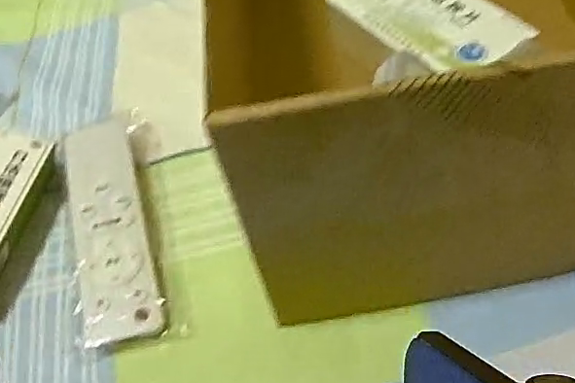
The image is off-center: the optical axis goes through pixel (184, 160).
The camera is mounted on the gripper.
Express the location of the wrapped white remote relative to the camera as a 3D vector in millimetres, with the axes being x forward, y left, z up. (370, 41, -38)
